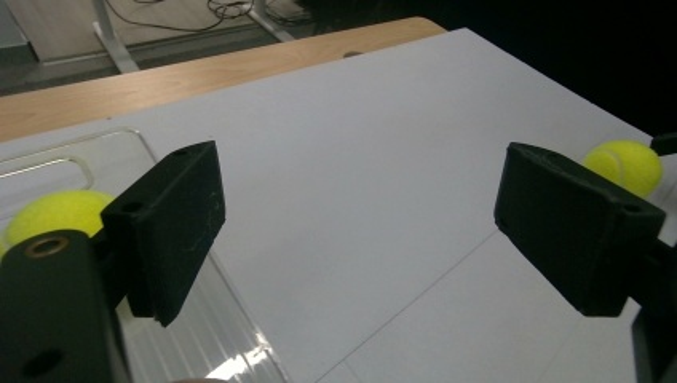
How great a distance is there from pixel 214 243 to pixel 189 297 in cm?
4.4

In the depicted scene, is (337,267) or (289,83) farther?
(289,83)

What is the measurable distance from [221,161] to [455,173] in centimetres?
23.7

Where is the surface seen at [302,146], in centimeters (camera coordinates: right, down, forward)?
(-3.6, -4.6, 35.0)

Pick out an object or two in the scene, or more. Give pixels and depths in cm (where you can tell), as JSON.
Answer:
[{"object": "yellow tennis ball", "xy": [53, 216], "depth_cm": 17.7}, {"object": "clear plastic tray", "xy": [95, 153]}]

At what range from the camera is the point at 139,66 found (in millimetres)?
1502

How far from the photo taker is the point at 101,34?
4.990 feet

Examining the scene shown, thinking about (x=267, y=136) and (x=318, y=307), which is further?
(x=267, y=136)

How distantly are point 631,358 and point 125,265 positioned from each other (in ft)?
1.138

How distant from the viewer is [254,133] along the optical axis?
35.1 centimetres

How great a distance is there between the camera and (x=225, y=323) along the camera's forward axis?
22.4 centimetres

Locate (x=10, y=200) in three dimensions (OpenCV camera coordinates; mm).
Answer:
(-240, 6, 252)

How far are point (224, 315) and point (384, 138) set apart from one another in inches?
9.62

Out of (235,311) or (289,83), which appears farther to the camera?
(289,83)

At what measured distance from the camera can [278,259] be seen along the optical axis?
0.262 m

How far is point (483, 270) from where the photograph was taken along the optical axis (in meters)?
0.290

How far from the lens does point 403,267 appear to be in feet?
0.910

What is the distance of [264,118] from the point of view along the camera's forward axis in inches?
14.51
